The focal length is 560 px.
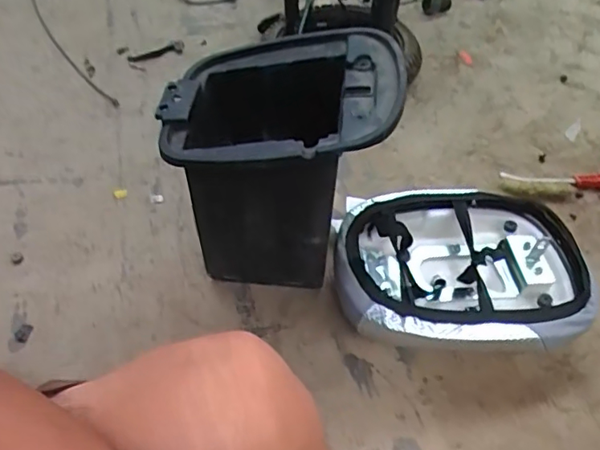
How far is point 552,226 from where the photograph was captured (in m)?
0.869

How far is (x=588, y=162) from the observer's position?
1.057 meters

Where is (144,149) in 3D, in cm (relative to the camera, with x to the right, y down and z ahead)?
(-28.8, -13.9, 103.1)

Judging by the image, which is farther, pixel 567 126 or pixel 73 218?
pixel 567 126

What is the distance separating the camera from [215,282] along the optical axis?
2.903 feet

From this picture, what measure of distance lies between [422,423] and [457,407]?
5.6cm

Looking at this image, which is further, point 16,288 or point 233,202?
point 16,288

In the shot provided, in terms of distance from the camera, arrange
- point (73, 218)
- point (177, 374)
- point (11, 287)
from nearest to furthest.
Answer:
point (177, 374) < point (11, 287) < point (73, 218)

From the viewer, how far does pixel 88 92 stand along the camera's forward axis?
112.8cm

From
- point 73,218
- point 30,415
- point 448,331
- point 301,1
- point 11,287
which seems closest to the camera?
point 30,415

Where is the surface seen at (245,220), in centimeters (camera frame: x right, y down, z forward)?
(-7.4, -0.6, 75.6)

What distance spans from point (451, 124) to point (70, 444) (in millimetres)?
982

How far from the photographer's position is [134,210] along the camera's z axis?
97.3cm

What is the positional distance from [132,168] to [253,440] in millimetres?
779

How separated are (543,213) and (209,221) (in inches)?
20.47

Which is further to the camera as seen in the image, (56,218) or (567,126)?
(567,126)

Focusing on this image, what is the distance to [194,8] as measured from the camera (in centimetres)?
124.0

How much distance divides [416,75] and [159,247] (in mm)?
642

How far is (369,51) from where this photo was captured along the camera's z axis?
2.290ft

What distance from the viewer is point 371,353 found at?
0.809 metres

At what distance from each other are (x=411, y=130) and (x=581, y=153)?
0.333 m

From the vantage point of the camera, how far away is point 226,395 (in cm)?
33.0

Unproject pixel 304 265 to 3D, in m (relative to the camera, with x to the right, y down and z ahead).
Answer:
(0.006, 0.060, 0.827)
